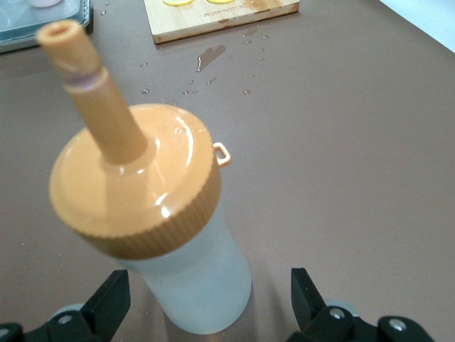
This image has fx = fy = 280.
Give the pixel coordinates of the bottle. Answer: 161,229
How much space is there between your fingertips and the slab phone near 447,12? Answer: slab phone not found
